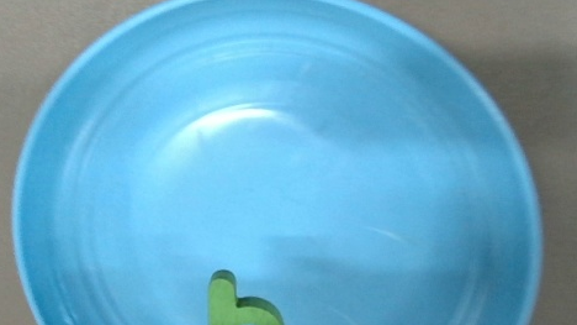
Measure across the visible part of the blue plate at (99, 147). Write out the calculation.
Actual size: about 19.1 cm
Opposite edges: (15, 189), (539, 214)
Size in the image = sqrt((539 - 15)^2 + (214 - 189)^2) = 525 px
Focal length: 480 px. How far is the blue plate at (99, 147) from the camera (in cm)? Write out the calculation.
Distance = focal length * actual size / size in the image = 480 * 19.1 / 525 = 17.5 cm
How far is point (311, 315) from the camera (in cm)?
20.7
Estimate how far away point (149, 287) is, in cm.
21.2
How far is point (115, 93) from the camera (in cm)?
18.2
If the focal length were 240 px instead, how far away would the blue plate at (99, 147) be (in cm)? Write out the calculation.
Distance = focal length * actual size / size in the image = 240 * 19.1 / 525 = 8.7 cm
